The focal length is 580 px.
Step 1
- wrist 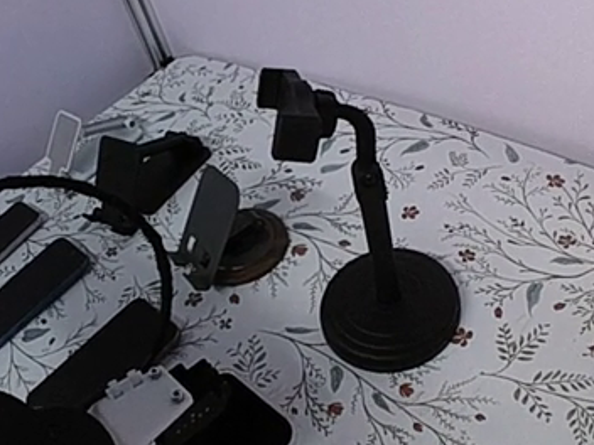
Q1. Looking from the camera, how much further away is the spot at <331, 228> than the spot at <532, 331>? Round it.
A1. ~5in

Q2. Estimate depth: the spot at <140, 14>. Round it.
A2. ~34in

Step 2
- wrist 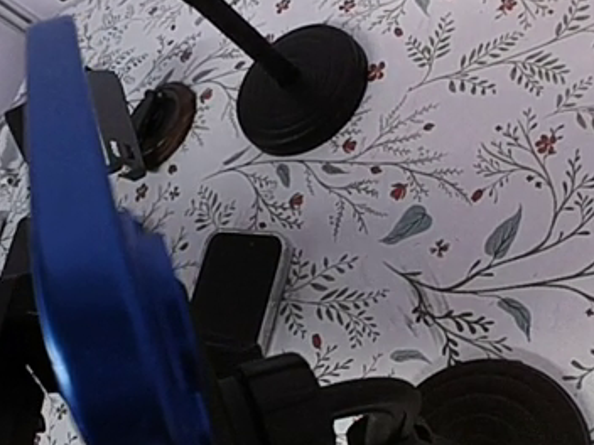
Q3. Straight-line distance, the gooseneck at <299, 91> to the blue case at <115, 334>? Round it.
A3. ~15in

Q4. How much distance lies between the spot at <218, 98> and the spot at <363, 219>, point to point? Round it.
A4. ~8in

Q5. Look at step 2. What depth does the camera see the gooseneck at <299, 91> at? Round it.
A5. ~16in

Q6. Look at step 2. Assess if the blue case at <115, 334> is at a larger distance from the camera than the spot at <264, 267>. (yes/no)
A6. No

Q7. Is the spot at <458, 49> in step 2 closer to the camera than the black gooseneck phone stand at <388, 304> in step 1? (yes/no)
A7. Yes

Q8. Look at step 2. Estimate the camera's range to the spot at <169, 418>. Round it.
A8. ~2in

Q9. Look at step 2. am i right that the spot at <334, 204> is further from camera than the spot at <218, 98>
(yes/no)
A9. No

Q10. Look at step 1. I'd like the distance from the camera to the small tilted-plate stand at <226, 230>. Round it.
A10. ~19in

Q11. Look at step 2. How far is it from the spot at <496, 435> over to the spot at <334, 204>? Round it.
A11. ~7in

